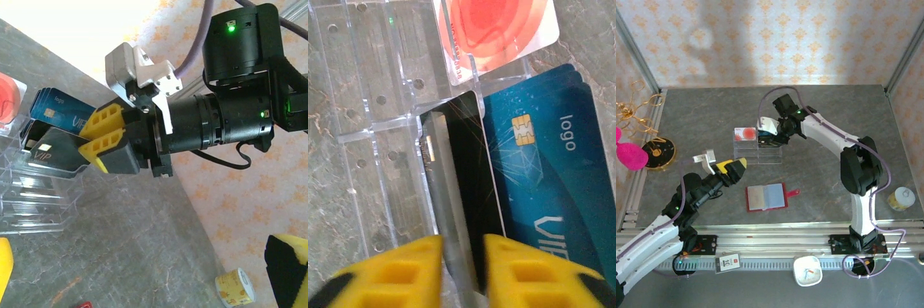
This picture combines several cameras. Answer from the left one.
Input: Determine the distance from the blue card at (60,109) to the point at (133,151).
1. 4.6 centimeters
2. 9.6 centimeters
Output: 2.
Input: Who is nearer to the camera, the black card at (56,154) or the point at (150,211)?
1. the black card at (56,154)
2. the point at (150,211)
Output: 1.
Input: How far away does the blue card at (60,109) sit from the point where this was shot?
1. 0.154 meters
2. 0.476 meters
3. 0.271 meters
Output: 3.
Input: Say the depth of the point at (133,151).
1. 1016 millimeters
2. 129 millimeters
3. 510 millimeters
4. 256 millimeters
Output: 4.
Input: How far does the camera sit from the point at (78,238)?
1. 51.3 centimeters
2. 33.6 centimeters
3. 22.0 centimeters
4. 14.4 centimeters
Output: 2.
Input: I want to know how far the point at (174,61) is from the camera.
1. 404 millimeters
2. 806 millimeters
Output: 2.
